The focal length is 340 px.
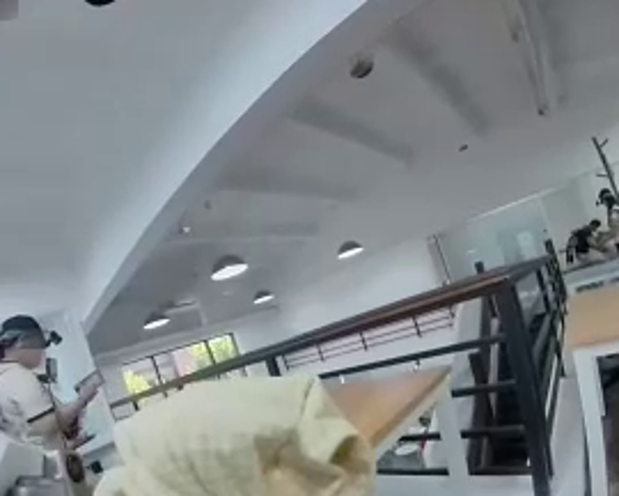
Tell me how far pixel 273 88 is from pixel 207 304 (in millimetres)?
5506

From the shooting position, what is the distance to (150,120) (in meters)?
2.57

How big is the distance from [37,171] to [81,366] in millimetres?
2392

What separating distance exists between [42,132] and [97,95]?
0.67 m

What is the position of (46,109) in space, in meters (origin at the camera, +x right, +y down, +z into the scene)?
(-2.334, -1.429, 2.836)

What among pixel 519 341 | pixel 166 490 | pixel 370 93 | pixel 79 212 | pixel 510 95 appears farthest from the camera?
pixel 510 95

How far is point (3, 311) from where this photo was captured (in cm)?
339.9

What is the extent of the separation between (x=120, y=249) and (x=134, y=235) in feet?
1.23

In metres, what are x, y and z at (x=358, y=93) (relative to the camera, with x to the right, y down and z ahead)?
(0.602, -1.960, 4.459)

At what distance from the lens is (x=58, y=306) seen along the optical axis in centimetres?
388.5

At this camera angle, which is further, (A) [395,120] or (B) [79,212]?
(A) [395,120]

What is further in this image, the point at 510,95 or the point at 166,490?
the point at 510,95

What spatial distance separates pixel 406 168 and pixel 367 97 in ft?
8.61

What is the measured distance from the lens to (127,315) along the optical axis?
5.61 m

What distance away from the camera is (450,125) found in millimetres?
5793

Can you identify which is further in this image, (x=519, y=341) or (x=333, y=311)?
(x=333, y=311)

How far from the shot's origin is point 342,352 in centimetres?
671.9

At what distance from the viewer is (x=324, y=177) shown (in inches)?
252.45

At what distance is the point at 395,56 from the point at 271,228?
12.806 feet

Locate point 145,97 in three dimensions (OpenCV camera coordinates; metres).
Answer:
(-1.227, -1.215, 2.616)

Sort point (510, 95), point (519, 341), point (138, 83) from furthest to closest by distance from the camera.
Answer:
point (510, 95) > point (138, 83) > point (519, 341)

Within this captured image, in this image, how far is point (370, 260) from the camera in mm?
7311

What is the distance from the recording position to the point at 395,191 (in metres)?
7.06
